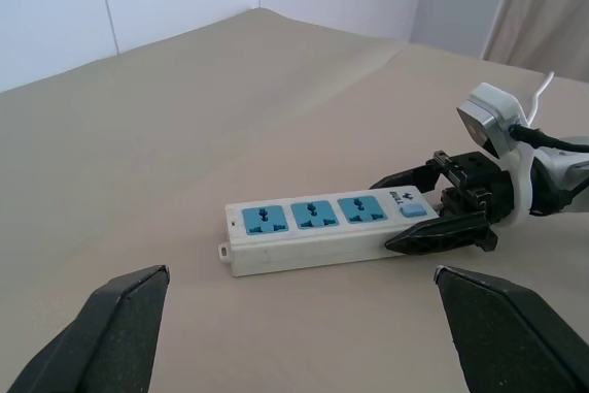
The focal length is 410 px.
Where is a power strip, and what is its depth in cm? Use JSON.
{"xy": [341, 227], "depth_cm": 31.3}
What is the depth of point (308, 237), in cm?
30.8
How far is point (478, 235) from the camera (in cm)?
31.0
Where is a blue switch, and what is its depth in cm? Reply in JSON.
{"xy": [410, 210], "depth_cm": 32.3}
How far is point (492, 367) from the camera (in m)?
0.079
